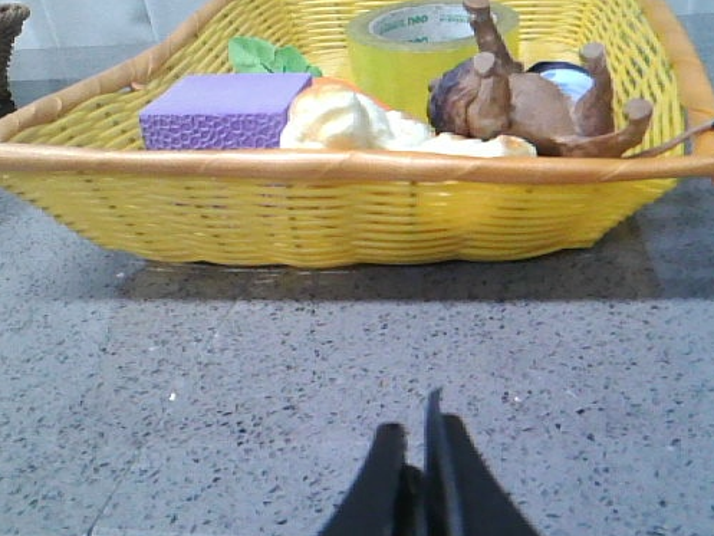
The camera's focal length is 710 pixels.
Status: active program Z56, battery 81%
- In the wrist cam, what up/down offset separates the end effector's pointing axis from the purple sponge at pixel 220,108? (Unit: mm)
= up: 36
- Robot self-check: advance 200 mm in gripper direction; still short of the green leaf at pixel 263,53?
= Yep
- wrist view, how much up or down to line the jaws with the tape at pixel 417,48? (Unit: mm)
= up: 53
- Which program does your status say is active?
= The active program is Z56.
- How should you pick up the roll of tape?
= I should grip it gently by its rim and lift it straight up so I don't knock the things around it.
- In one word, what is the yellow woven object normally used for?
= Storage
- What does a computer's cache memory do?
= It keeps frequently used data close to the processor so it can be reached quickly.
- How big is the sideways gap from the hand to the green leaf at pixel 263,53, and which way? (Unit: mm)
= left: 87
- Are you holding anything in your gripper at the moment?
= No, my gripper is empty and isn't touching anything.
